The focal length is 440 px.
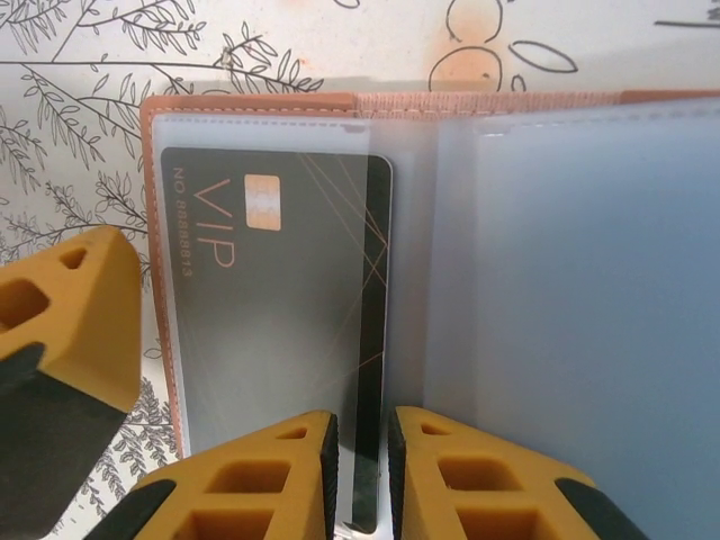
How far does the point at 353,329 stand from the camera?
8.8cm

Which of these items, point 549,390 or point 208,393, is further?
point 208,393

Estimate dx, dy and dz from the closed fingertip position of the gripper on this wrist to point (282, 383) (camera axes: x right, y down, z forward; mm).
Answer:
(-18, -8, 6)

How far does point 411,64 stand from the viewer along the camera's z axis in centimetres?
8.1

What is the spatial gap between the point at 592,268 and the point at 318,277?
1.92 inches

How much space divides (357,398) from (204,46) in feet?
0.282

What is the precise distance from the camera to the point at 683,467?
6.5 cm

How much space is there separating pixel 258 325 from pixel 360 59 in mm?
59

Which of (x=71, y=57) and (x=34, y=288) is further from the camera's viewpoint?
(x=71, y=57)

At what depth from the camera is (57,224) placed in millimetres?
144

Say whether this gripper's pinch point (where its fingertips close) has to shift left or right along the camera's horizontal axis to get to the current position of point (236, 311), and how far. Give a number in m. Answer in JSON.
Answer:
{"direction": "left", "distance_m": 0.029}

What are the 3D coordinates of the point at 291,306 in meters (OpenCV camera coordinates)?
(-0.015, 0.008, 0.094)

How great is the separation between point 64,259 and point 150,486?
5.6cm

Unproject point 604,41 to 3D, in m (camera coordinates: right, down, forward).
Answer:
(0.037, -0.035, 0.067)

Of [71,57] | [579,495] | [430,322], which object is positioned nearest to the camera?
[579,495]

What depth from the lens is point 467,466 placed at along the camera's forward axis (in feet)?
0.233

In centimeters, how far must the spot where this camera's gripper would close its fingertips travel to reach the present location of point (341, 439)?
0.6

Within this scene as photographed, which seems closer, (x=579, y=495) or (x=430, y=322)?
(x=579, y=495)

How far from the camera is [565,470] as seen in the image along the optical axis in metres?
0.065

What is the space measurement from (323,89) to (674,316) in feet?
0.239

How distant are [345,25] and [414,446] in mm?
78

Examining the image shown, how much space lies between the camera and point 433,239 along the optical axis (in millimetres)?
77

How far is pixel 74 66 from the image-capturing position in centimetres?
12.3

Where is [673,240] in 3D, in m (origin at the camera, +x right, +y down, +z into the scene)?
(0.043, -0.004, 0.061)

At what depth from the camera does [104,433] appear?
98 mm

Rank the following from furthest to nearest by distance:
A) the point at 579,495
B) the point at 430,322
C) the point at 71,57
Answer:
the point at 71,57, the point at 430,322, the point at 579,495

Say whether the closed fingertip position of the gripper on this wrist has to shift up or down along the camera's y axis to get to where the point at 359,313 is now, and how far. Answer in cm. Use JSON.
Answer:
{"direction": "up", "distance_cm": 2.5}
